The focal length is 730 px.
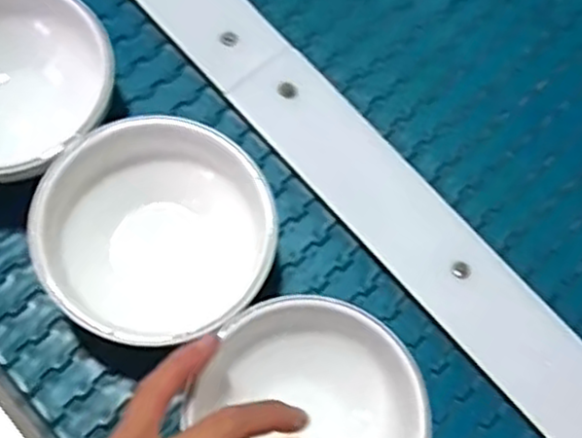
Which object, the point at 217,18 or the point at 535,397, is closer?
the point at 535,397

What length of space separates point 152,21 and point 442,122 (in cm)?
19.2

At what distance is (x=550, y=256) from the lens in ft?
1.426

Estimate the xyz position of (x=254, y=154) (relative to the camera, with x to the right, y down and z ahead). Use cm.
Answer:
(-2.2, -3.9, 43.8)

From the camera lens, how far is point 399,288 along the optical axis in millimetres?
421

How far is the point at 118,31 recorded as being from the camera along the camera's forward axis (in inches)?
17.71

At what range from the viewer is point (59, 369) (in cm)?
38.7

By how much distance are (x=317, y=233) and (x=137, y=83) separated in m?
0.142

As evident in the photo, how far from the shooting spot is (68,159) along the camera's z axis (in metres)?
0.368

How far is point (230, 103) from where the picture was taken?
0.448 meters

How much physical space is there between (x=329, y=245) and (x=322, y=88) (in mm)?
101

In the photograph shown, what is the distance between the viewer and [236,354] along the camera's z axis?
1.208 ft

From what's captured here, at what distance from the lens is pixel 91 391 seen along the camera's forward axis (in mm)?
385

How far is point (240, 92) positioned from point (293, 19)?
2.62 inches

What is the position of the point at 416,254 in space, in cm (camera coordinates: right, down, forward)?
(7.3, 2.1, 42.6)

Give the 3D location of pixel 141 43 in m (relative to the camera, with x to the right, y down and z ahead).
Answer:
(-0.092, -0.108, 0.452)

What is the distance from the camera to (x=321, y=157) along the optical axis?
442mm

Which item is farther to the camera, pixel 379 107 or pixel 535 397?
pixel 379 107

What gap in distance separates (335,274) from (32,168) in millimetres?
173

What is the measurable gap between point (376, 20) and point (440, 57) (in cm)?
4.8

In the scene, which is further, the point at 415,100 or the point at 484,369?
the point at 415,100
